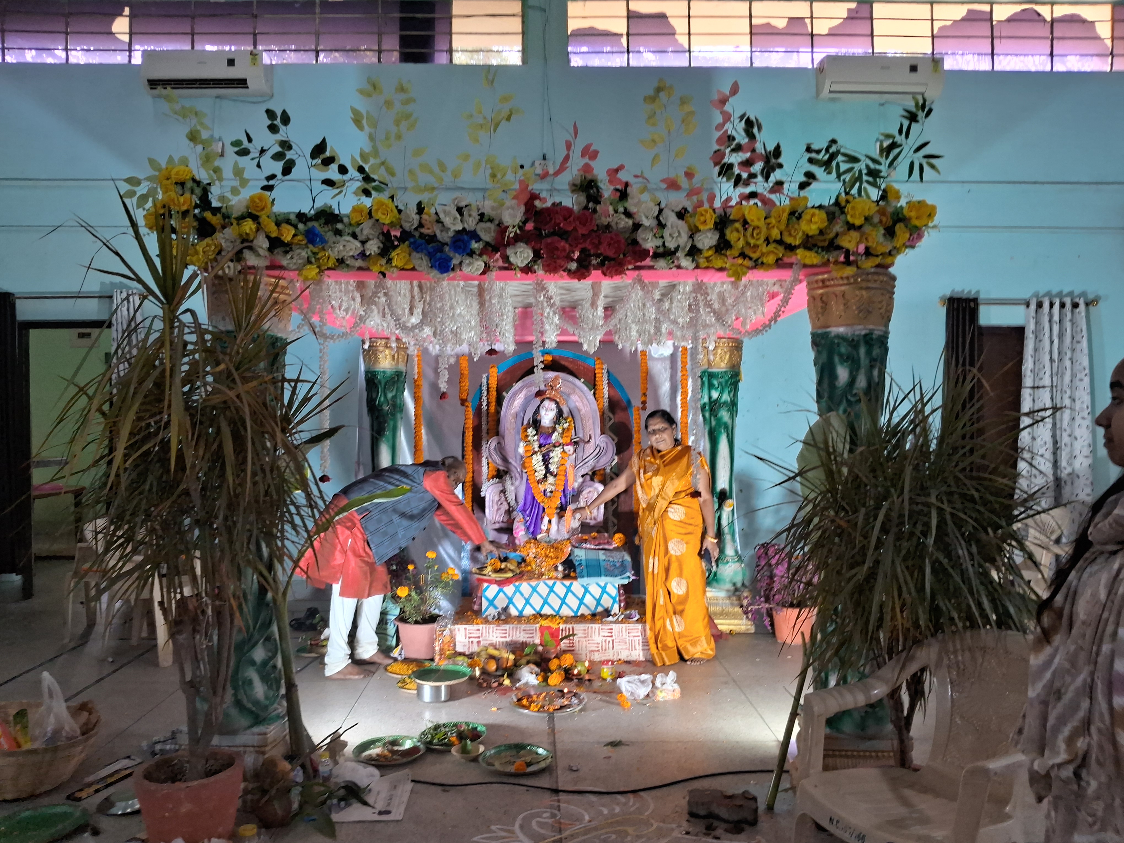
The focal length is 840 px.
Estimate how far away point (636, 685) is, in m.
4.388
